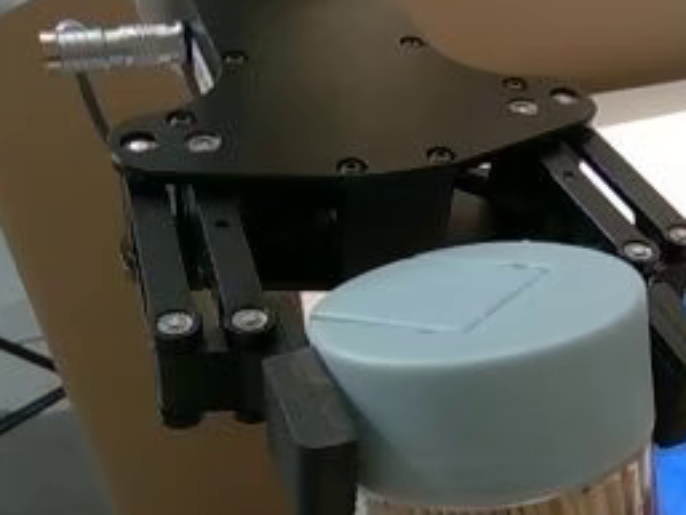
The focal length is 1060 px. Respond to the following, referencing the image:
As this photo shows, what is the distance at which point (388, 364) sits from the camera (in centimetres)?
13.1

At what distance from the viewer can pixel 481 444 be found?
130 millimetres

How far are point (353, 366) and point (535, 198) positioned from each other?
0.076 metres

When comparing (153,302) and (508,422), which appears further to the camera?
(153,302)

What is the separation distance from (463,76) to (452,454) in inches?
3.89

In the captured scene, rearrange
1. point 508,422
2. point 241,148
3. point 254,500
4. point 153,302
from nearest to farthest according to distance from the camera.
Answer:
point 508,422 → point 153,302 → point 241,148 → point 254,500

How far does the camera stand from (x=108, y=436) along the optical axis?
1014 mm

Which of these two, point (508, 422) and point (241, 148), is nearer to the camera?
point (508, 422)

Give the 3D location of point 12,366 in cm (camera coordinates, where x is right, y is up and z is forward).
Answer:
(-51.9, -17.4, 176.0)

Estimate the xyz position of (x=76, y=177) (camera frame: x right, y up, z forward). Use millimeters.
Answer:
(-205, 63, 858)

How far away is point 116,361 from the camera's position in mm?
967

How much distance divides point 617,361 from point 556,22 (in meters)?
0.789

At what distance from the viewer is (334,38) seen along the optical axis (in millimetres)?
218

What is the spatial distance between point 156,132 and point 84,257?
736 mm

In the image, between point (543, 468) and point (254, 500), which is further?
point (254, 500)

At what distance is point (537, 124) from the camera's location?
195 millimetres

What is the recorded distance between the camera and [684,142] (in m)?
0.820

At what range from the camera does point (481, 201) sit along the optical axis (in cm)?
20.7

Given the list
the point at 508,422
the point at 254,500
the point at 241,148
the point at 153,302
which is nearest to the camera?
the point at 508,422

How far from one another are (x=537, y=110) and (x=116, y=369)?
2.688ft

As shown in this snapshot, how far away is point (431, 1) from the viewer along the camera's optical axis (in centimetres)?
85.5

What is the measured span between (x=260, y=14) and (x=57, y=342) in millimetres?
766

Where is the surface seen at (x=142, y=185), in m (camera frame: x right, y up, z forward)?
(-0.032, 0.012, 0.180)
